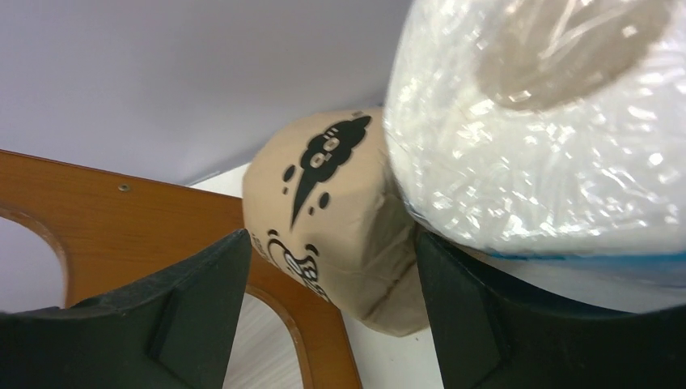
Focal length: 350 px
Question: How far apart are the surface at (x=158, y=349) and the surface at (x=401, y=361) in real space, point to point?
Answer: 7.2in.

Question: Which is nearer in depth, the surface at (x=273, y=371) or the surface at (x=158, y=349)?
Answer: The surface at (x=158, y=349).

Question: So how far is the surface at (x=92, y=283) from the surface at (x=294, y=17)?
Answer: 7.4in.

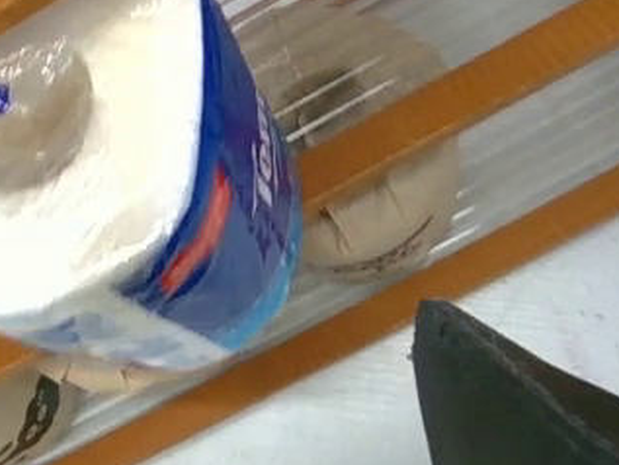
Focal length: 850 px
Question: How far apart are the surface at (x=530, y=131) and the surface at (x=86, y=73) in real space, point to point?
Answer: 11.8in.

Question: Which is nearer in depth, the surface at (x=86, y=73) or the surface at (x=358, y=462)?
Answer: The surface at (x=86, y=73).

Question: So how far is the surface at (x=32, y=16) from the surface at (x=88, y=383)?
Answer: 6.8in.

